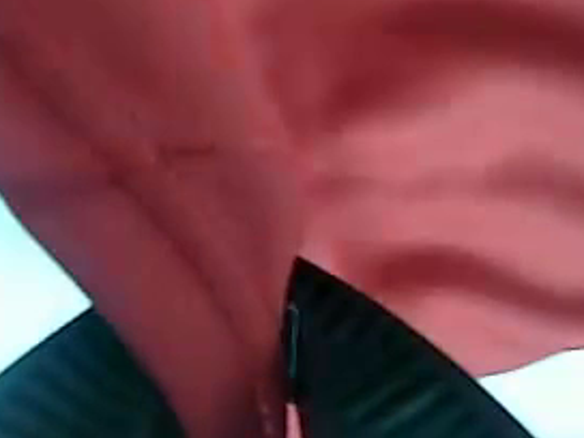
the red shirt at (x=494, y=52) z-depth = 0.16 metres
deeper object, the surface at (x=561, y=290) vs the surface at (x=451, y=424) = The surface at (x=561, y=290)
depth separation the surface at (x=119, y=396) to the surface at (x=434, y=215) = 0.08 metres
